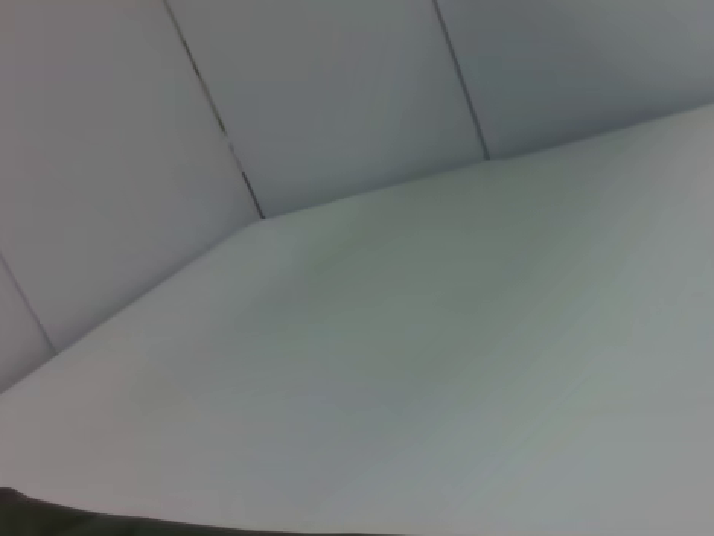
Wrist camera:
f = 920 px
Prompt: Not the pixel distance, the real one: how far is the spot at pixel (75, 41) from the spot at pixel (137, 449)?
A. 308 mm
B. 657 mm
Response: B

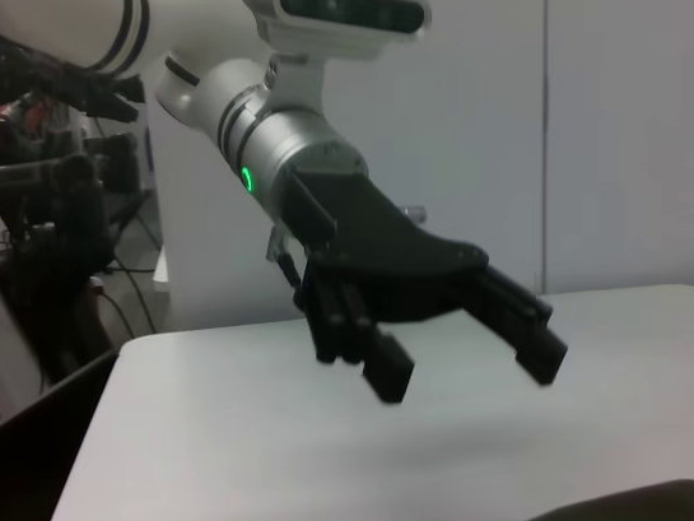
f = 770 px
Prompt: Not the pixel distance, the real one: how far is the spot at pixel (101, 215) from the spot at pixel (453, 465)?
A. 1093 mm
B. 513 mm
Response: A

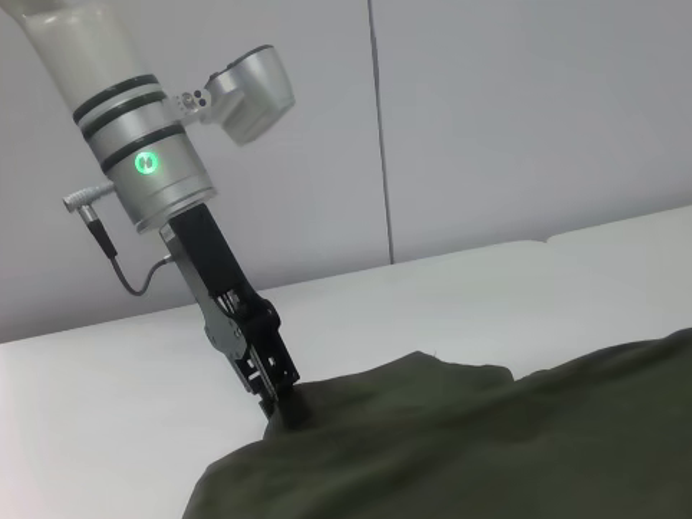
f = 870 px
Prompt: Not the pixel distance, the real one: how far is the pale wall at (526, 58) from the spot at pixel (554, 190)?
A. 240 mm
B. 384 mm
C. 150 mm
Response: C

